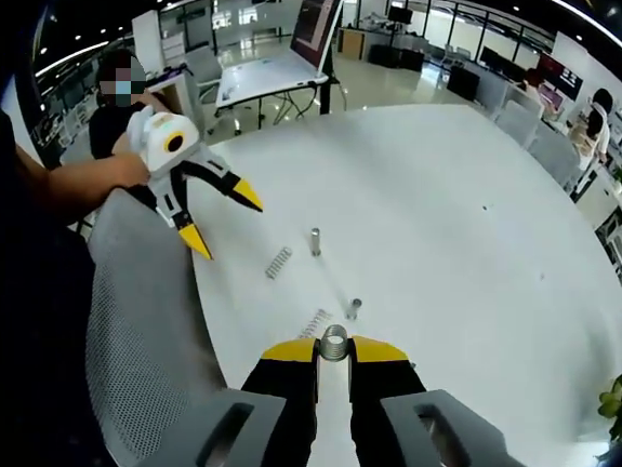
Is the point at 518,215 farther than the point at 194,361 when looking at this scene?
Yes

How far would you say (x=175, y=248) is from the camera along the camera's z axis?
0.36 metres

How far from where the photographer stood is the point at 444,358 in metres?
0.25

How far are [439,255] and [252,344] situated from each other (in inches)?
12.78

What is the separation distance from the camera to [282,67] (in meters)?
0.52

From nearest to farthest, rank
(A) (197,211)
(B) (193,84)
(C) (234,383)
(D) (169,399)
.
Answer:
(D) (169,399) → (C) (234,383) → (A) (197,211) → (B) (193,84)

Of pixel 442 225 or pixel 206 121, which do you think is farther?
pixel 206 121

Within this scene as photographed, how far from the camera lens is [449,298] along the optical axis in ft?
0.98

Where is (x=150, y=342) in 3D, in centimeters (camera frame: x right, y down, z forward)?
(-21.2, 13.9, 22.0)

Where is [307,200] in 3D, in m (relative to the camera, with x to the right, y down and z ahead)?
(-0.006, -0.061, 0.424)

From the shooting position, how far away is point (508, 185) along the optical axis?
18.11 inches

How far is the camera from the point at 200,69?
5.198ft

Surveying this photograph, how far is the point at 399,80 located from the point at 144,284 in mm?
4696

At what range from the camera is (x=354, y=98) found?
264.6 cm

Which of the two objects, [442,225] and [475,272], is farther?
[442,225]

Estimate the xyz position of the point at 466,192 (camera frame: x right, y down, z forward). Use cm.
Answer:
(35.5, -9.6, 43.4)

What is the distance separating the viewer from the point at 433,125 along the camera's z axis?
620mm

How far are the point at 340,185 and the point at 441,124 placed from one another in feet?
1.69

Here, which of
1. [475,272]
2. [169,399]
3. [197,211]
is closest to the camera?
[169,399]

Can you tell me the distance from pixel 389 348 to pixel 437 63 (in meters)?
6.05

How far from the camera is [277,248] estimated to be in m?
0.36

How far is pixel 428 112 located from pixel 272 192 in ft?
2.22

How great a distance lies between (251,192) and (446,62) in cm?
580.0
